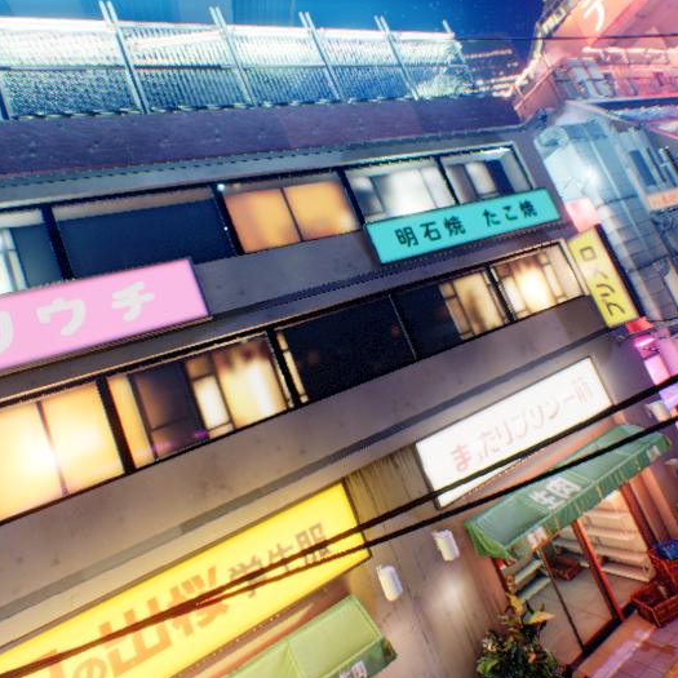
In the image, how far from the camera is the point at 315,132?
9.03 metres

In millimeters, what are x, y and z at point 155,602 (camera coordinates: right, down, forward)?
(-2582, 3732, 5975)

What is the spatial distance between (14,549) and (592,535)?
1260 cm

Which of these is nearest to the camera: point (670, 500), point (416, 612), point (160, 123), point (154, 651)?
point (154, 651)

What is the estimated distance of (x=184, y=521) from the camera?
6.26 metres

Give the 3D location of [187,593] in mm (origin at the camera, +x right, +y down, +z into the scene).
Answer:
(-2185, 3705, 6118)

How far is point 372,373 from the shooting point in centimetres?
861

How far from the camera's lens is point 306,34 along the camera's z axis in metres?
9.82

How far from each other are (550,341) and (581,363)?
1110 millimetres

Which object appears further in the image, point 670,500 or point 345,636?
point 670,500

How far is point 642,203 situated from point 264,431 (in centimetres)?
1624

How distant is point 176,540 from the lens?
6.16 meters

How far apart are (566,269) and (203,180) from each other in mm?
9197

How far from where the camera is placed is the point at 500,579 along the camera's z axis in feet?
25.9

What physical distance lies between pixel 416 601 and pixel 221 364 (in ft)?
18.0

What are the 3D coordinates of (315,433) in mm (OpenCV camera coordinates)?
(-389, 1642, 7226)

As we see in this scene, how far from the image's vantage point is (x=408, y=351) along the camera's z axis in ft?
29.6

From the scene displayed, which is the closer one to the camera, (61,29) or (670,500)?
(61,29)

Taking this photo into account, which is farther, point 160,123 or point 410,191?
point 410,191

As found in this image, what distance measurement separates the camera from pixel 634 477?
31.5 ft

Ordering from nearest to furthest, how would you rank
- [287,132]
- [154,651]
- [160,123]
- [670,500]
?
[154,651], [160,123], [287,132], [670,500]

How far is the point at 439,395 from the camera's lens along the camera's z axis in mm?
8206

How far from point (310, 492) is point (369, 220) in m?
6.09
